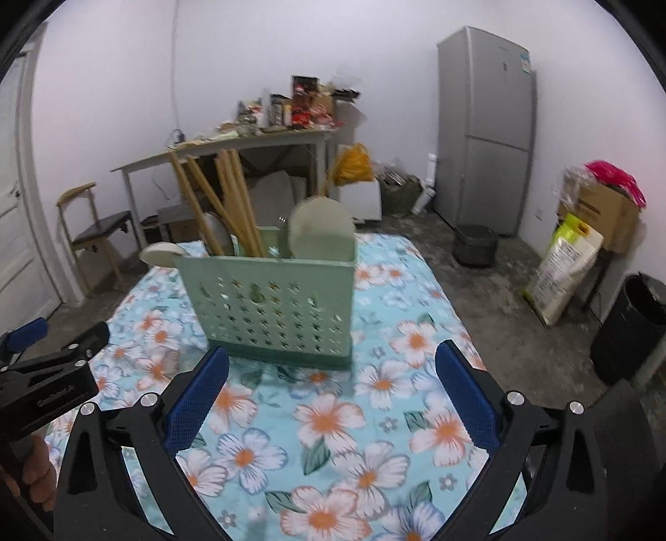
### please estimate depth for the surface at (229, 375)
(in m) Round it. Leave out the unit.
0.26

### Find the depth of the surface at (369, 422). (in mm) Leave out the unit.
219

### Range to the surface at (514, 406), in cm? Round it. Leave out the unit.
6

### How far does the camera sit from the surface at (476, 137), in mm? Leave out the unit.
1366

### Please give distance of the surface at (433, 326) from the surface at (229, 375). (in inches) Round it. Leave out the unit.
10

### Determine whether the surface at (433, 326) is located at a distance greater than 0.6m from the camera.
no

